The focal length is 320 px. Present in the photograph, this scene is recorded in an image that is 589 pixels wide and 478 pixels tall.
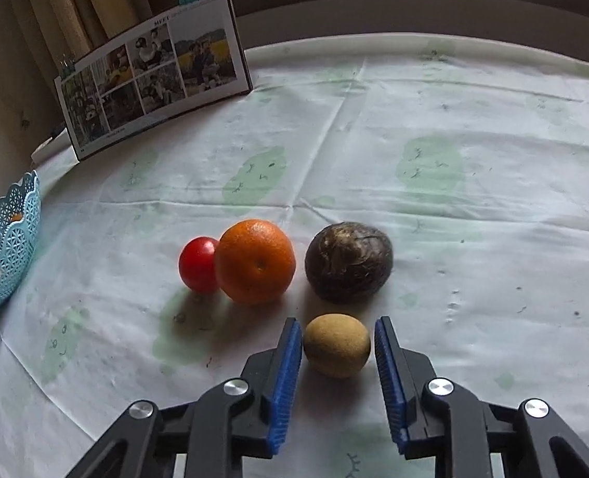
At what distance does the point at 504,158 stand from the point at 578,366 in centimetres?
14.6

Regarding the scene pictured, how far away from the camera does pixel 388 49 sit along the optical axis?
1.089 ft

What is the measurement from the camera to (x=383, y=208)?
179 millimetres

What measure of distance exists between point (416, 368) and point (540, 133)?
8.73 inches

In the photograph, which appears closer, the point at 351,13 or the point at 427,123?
the point at 427,123

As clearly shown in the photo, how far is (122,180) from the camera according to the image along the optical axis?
30.0 cm

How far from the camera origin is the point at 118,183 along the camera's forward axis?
299 millimetres

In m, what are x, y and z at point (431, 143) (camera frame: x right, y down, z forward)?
(0.096, -0.069, 0.206)

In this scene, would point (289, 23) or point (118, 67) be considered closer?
point (118, 67)

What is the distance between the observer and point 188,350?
0.152 metres

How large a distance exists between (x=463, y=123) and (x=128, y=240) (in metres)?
0.277

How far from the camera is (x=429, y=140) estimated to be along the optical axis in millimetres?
210

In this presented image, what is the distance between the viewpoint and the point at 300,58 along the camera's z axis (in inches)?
14.75

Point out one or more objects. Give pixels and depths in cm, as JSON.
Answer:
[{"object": "red tomato", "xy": [198, 263], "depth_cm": 15.8}, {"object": "dark wrinkled fruit", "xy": [348, 261], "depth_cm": 13.5}, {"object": "small tan fruit", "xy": [336, 345], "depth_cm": 10.7}, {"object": "worktop", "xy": [497, 194], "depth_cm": 16.2}]

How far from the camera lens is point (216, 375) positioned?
13.9 cm

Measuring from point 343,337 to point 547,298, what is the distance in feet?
0.330

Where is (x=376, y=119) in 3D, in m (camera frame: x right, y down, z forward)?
(0.065, -0.098, 0.242)

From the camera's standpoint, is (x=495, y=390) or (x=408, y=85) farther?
(x=408, y=85)
